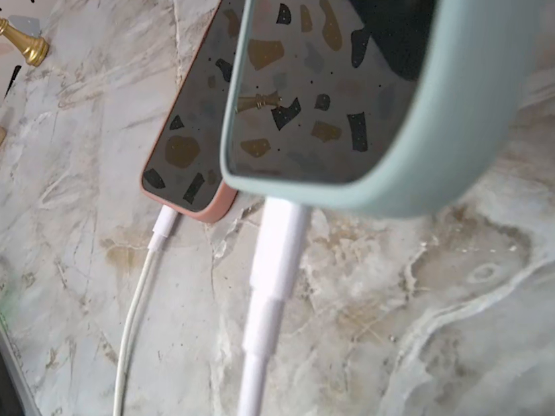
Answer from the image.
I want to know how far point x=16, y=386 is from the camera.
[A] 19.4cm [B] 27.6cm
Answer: [B]
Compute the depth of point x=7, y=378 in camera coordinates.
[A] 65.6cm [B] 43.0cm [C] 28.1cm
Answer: [C]
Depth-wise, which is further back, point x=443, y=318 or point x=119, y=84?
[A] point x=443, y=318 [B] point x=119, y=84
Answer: [B]
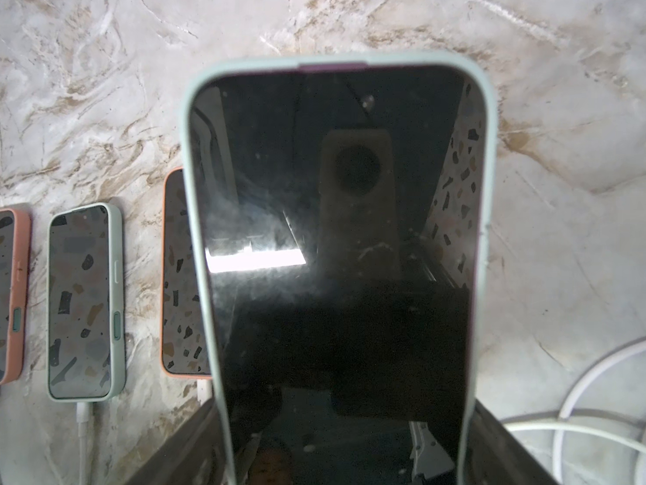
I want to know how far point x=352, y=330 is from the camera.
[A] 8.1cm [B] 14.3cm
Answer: [A]
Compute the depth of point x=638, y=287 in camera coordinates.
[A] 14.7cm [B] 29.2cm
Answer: [A]
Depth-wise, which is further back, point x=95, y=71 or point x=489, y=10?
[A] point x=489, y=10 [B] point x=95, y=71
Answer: [B]
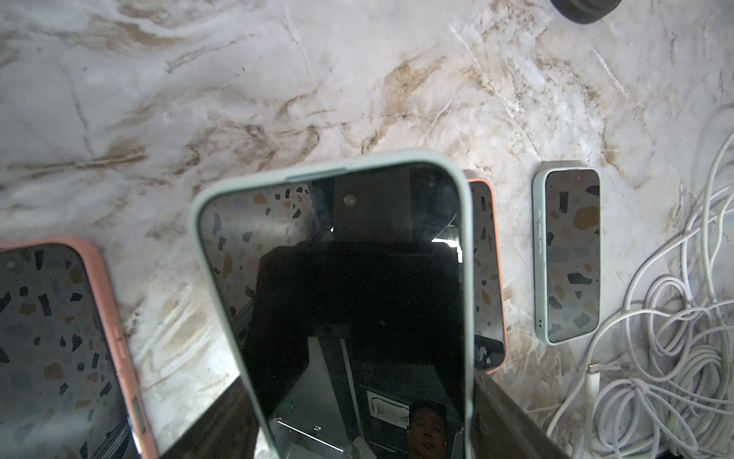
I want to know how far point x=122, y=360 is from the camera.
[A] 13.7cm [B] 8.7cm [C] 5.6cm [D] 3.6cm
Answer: [A]
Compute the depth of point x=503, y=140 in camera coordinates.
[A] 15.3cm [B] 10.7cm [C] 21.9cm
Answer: [C]
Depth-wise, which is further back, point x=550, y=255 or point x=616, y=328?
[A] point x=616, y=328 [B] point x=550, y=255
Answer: [A]
